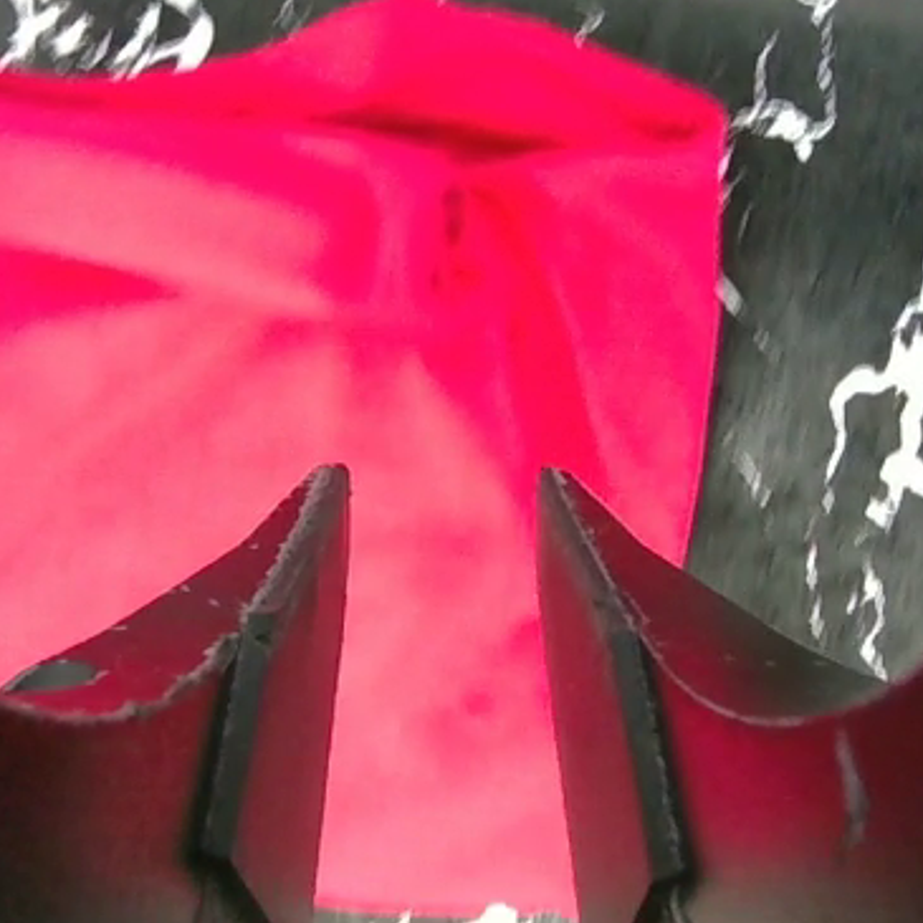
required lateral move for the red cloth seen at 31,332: Left
